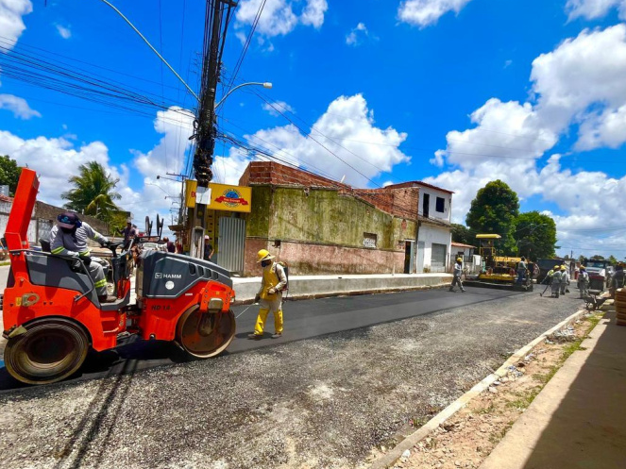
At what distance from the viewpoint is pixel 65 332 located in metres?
4.00

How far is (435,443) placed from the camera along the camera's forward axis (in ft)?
9.39

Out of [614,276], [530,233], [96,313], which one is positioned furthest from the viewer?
[530,233]

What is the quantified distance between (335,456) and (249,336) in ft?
12.8

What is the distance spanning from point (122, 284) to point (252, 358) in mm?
2259

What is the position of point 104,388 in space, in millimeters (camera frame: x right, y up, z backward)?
(-2553, -1909, -3883)

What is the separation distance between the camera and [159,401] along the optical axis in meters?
3.61

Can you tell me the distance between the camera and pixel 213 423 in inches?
125

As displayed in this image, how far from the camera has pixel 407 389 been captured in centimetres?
415

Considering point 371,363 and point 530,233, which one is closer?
point 371,363

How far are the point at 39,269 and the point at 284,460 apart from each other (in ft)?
11.7

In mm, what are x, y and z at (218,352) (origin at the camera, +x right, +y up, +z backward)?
(-1509, -1925, -5071)

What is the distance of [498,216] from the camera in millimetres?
38973

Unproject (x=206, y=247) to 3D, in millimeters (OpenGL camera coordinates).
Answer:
(-3898, -565, -11930)

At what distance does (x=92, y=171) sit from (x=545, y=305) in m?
34.6

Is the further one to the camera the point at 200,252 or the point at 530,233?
the point at 530,233

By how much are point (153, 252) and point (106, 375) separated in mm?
1746

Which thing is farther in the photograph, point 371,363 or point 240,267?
point 240,267

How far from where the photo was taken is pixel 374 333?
6.95m

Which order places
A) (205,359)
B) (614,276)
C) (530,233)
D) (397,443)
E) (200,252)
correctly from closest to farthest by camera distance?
(397,443) → (205,359) → (200,252) → (614,276) → (530,233)

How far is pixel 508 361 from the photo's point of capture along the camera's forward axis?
5186mm

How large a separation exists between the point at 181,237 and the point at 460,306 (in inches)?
588

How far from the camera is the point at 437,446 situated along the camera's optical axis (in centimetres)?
282
